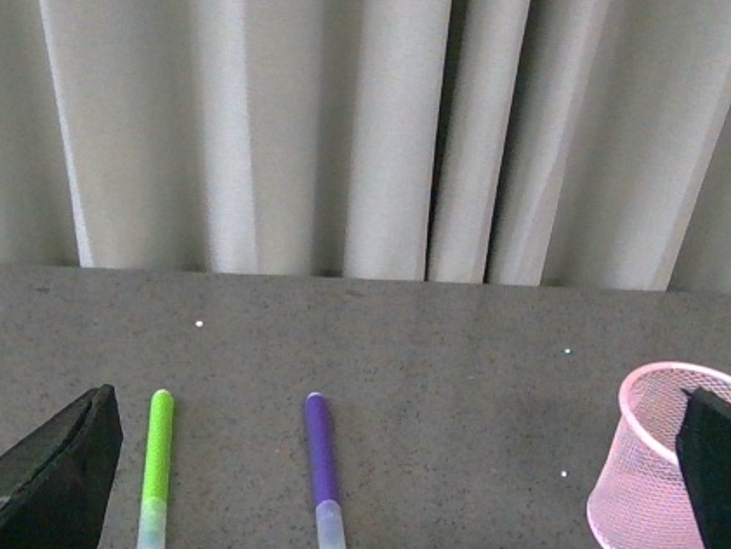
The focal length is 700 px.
Guess how far the surface at 72,209 is from the lens. In inches, please. Number only.
Answer: 25.6
Tell me the distance from the camera to the surface at 372,94. In inches, please. Number only.
Answer: 22.6
Report the depth value at the surface at 179,530. In inches, please. Number only.
Answer: 16.0
